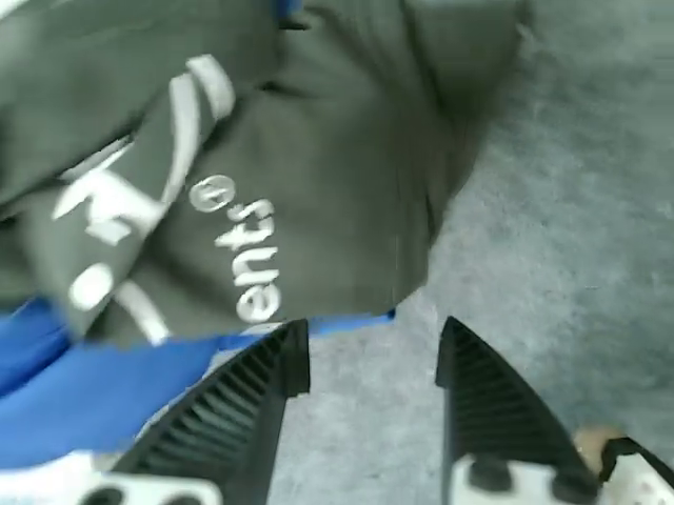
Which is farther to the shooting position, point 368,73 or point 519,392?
point 368,73

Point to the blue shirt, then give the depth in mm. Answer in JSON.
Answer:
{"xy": [96, 390], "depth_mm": 170}

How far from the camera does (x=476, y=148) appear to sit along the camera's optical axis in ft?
0.648

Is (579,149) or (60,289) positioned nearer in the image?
(60,289)

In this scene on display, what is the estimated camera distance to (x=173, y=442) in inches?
3.41

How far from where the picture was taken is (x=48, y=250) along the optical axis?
150 millimetres

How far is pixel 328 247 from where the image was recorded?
0.175 m

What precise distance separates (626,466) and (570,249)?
0.342ft

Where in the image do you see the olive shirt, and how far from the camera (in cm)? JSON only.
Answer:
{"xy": [296, 179], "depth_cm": 17.1}

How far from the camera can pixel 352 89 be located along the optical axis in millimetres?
170

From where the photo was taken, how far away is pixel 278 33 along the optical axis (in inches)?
6.65

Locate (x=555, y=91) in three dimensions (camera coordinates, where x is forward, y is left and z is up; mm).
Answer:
(197, -91, 67)

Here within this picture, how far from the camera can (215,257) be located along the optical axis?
0.170 meters

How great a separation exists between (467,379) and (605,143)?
0.474ft

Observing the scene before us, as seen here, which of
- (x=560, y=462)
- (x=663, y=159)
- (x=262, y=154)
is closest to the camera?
(x=560, y=462)

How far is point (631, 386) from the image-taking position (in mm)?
216

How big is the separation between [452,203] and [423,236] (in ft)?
0.114

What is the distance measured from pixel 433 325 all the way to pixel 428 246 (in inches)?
2.04

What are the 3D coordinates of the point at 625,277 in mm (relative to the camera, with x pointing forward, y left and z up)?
(207, -126, -10)
